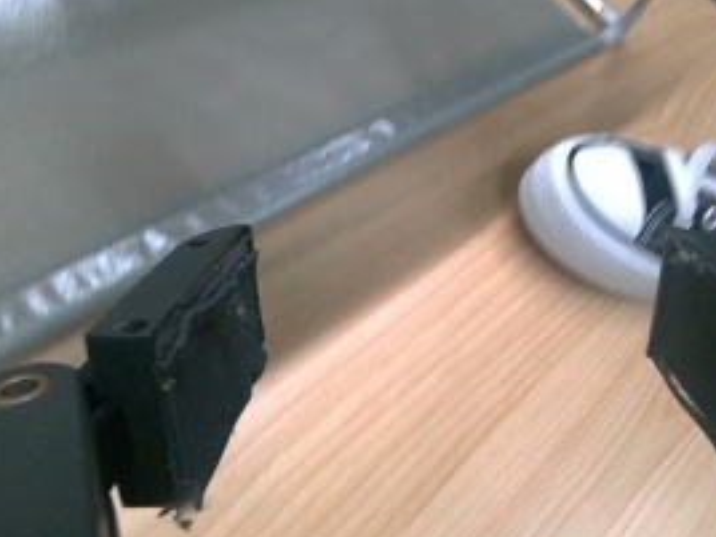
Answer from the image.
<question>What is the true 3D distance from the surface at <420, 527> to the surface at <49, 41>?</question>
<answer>approx 27.6 cm</answer>
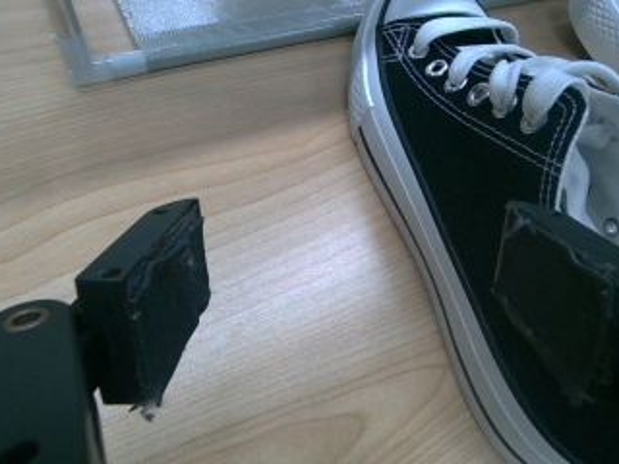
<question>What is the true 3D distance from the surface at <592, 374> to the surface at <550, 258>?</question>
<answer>approx 2.3 cm</answer>
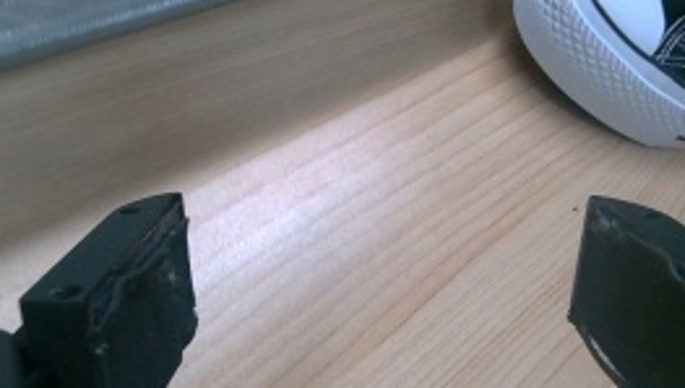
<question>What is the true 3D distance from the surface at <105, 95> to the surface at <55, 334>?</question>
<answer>approx 13.9 cm</answer>
